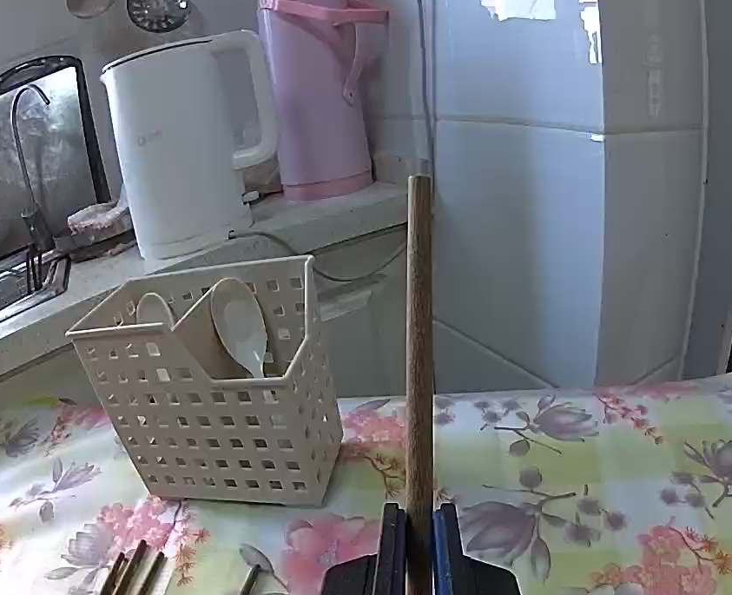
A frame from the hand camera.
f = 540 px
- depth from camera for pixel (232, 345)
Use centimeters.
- Close to 36.0 centimeters.
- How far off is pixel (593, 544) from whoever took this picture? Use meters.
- It's roughly 0.273 meters from the lens.
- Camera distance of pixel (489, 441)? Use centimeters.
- Pixel (489, 441) sits about 37.7 centimeters away.
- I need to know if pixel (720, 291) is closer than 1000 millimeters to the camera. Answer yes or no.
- yes
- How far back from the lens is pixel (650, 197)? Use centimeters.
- The depth is 49.9 centimeters.
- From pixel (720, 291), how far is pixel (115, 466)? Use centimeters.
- It comes to 70.2 centimeters.
